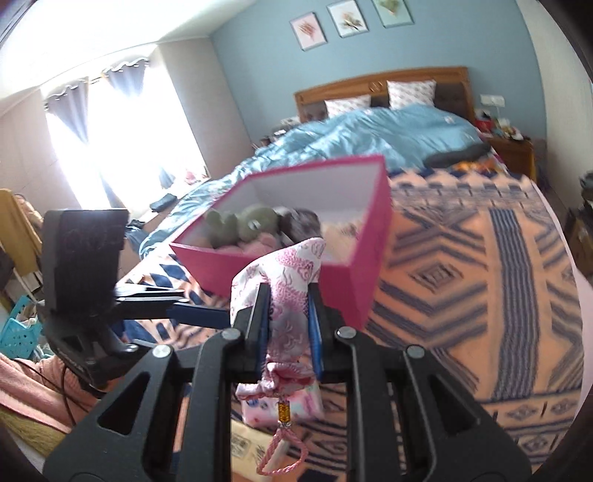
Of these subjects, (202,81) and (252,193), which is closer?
(252,193)

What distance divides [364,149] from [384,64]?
132.5 cm

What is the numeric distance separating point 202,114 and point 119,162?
3.681 ft

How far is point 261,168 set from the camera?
1318 mm

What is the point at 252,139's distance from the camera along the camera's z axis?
296.1cm

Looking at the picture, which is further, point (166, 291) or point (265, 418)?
point (166, 291)

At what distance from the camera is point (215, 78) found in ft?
7.76

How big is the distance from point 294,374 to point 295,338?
0.066ft

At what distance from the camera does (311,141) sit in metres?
1.69

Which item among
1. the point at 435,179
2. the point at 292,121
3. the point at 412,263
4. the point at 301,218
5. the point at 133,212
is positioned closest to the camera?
the point at 412,263

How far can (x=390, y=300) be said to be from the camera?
238 mm

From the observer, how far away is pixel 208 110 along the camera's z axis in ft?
7.84

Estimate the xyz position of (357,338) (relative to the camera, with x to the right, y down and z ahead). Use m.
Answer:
(0.026, 0.039, 0.074)

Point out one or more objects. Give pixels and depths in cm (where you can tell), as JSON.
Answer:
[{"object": "pink box", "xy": [345, 293], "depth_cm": 18.9}, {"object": "pink brocade drawstring pouch", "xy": [289, 297], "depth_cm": 10.9}, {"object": "patterned blanket", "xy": [482, 297]}]

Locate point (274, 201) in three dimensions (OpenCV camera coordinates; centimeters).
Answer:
(-2.8, -6.6, 49.4)

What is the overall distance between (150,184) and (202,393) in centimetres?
274.2

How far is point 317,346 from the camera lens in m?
0.08

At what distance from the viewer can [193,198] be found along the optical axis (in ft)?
4.16
